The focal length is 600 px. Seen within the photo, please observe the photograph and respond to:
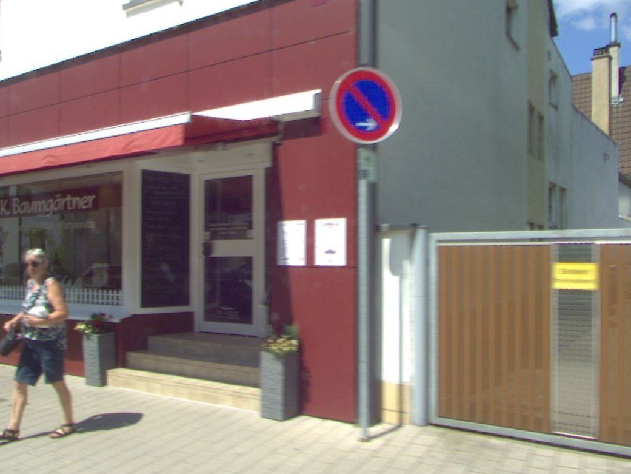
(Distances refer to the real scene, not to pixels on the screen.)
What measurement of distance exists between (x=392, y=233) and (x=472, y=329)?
1.06 meters

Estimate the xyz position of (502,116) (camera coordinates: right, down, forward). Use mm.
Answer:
(3039, -1895, 10246)

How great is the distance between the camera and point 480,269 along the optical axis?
5.28 metres

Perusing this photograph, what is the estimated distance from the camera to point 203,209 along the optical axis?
7782 millimetres

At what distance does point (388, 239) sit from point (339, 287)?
62cm

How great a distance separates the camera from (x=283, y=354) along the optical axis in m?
5.47

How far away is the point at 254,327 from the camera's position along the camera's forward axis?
24.0ft

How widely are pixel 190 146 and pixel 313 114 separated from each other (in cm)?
169

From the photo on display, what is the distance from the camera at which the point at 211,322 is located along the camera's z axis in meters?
8.26

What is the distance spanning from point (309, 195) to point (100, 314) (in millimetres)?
3179

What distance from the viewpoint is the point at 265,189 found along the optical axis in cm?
730

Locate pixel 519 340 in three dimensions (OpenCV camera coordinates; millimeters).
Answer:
(1663, 826, 5062)

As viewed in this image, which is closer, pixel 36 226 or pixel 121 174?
pixel 121 174

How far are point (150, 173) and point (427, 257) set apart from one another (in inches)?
149

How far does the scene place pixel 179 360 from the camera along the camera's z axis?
6.65m

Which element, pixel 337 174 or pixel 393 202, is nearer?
pixel 337 174

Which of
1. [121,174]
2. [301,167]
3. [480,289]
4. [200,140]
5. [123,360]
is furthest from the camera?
[121,174]

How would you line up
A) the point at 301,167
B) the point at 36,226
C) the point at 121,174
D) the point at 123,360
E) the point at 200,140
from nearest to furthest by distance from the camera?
the point at 301,167, the point at 200,140, the point at 123,360, the point at 121,174, the point at 36,226

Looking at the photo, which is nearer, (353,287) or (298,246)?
(353,287)

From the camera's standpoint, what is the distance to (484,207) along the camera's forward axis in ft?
30.4

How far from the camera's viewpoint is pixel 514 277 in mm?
5103

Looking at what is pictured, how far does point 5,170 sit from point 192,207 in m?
2.47

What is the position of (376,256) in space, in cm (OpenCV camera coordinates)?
(54, 17, 541)
